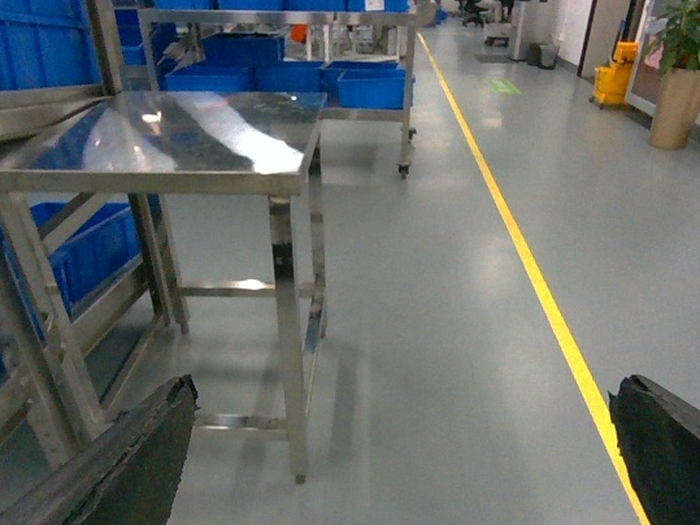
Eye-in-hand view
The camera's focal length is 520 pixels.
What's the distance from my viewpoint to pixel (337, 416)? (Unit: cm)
Pixel (337, 416) appears at a camera distance of 143.9 cm.

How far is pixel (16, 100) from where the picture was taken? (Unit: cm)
The camera sees pixel (16, 100) at a depth of 105.1 cm.

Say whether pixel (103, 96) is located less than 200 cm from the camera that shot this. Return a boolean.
True

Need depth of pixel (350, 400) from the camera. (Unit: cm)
The z-distance from the camera to pixel (350, 400) is 149.1 cm.

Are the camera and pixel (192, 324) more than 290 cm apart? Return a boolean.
False

